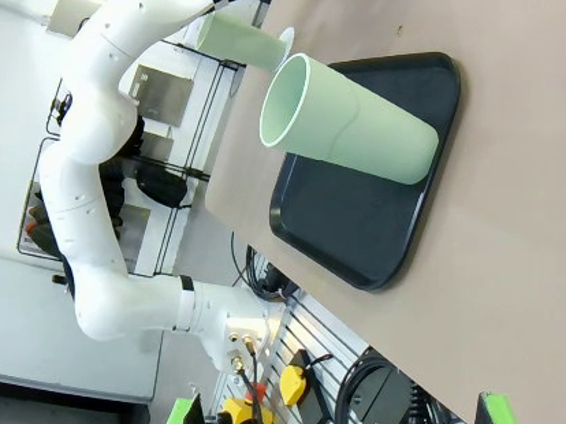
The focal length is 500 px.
What's the z-distance of the cup at (320, 116) from the camera? I need it in centimeters. Format: JSON
Answer: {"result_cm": 39.1}
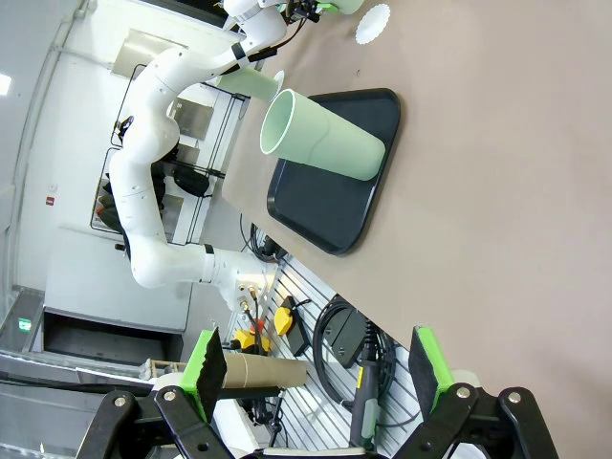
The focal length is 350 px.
What's the z-distance of the black tray from the camera? I need it in centimeters. Format: JSON
Answer: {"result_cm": 57.9}
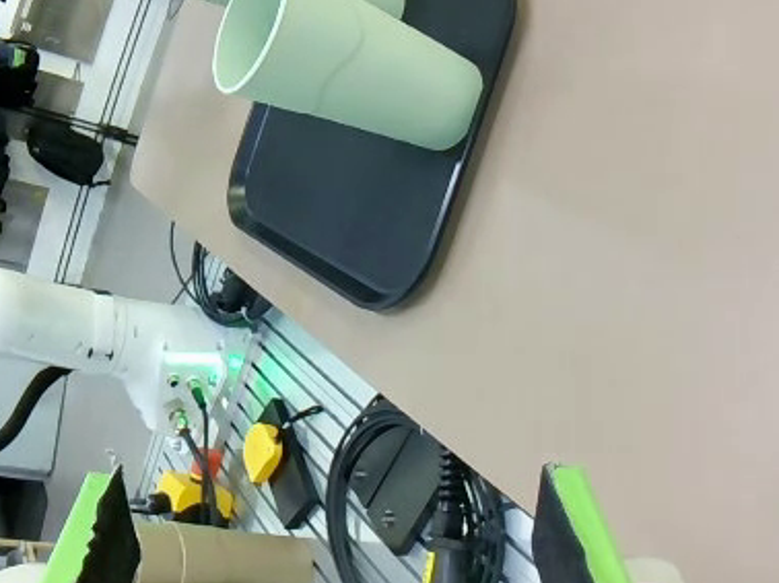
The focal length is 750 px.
What's the z-distance of the cup at (303, 48) from the camera? I need it in centimeters. Format: JSON
Answer: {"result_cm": 39.1}
